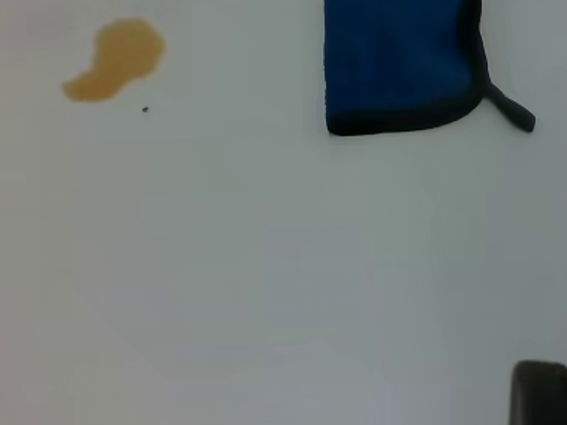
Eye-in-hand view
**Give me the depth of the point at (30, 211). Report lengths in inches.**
22.6 inches

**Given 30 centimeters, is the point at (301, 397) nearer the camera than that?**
no

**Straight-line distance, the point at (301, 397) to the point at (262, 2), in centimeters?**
28.6 centimeters

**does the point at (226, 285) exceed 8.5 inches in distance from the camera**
yes

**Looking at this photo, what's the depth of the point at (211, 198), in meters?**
0.562 meters

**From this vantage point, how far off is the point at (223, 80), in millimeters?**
606 millimeters

